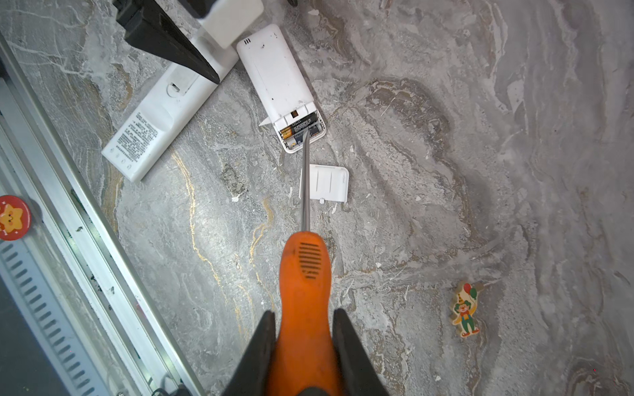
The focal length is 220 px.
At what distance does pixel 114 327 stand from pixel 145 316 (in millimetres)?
40

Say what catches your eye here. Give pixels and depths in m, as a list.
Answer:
- orange screwdriver (304, 276): 0.088 m

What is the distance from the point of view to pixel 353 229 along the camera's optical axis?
26.8 centimetres

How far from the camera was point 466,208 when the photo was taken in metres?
0.277

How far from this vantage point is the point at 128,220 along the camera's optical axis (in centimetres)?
25.0

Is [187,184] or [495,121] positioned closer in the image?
[187,184]

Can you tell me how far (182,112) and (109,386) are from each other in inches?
12.35

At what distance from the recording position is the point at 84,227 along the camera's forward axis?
24.7cm

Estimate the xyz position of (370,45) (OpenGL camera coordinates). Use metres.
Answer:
(0.062, 0.169, -0.268)

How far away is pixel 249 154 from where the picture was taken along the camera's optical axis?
0.851ft

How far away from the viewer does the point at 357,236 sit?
26.9 centimetres

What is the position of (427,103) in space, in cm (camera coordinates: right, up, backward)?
(12.9, 10.4, -27.3)

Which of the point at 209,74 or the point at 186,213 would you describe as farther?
the point at 186,213

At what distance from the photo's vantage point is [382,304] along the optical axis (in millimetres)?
271

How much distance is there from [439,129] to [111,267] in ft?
1.372

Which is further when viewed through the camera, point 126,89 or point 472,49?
point 472,49

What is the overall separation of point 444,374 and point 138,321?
36.7 cm

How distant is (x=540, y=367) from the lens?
28.4 cm
